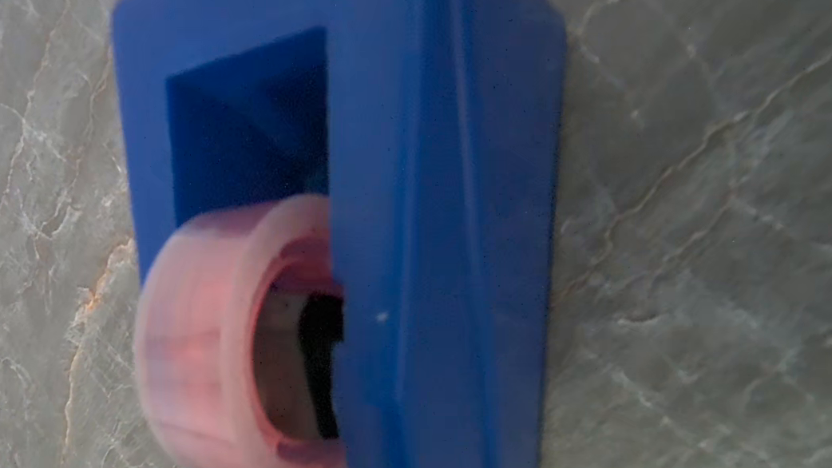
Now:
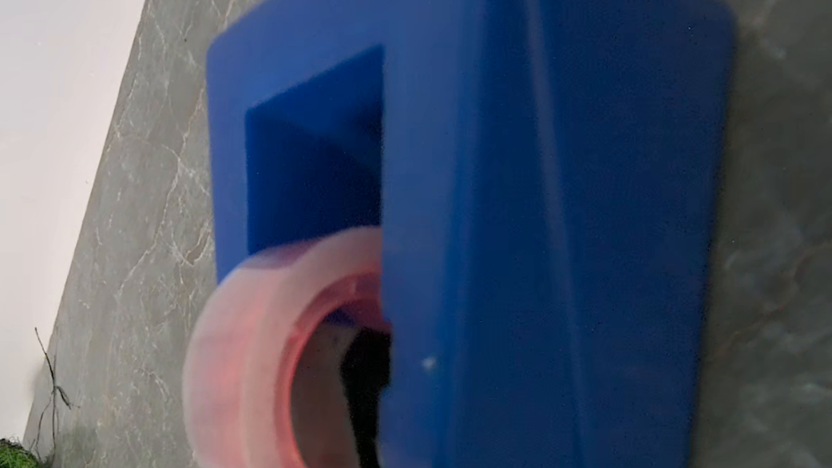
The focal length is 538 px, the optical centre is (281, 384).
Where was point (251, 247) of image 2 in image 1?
[179, 215]
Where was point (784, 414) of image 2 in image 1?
[605, 343]
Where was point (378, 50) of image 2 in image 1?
[319, 31]
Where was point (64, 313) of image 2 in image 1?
out of view
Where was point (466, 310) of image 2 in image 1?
[411, 269]
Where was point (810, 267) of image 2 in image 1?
[620, 229]
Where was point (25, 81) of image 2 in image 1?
out of view
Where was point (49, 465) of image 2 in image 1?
out of view
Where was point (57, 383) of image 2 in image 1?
out of view
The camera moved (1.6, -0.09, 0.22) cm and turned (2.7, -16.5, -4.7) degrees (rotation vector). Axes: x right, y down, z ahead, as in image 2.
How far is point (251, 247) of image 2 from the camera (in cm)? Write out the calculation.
Same point in image 1: (179, 215)
Lens distortion: small, but non-square pixels can throw off triangulation
Depth by eye ≈ 8.9 cm
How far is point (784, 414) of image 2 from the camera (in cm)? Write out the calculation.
Same point in image 1: (605, 343)
Lens distortion: small
With the camera's turn undone = (605, 343) rotated by (-2.7, 16.5, 4.7) degrees = (870, 402)
Shift in x = 870 − 784 = 86 px
Pixels from centre = 870 − 281 = 589 px
Depth = (focal length × move right − pixels from centre × move ahead) / shift = (538 × 1.6 − 589 × 0.22) / 86 = (860.8 − 129.58) / 86 = 731.22 / 86 = 8.5 cm
